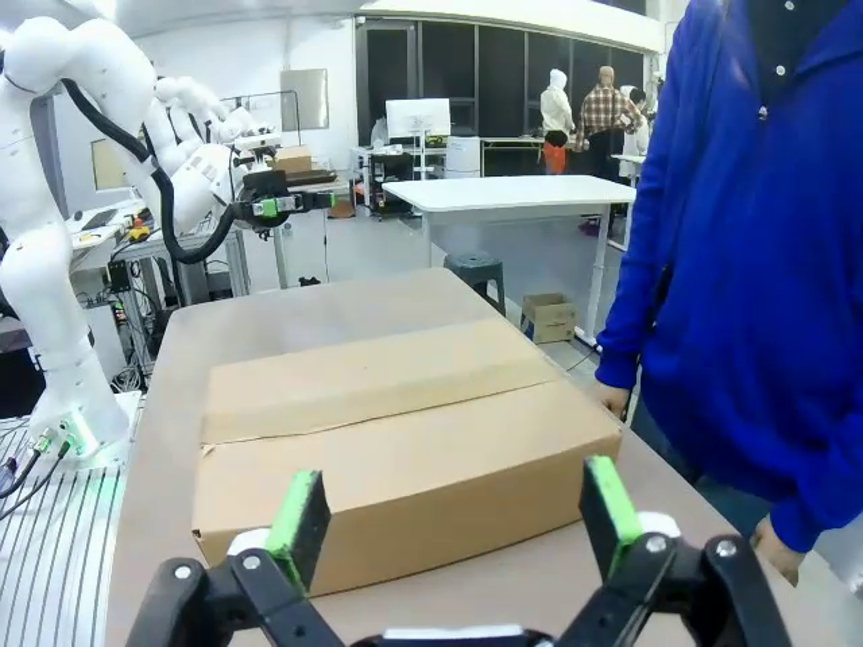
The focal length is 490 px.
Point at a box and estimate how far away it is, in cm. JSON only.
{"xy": [549, 317], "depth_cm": 236.4}
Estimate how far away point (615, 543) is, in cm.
10.5
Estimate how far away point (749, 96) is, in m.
0.373
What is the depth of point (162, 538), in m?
0.403
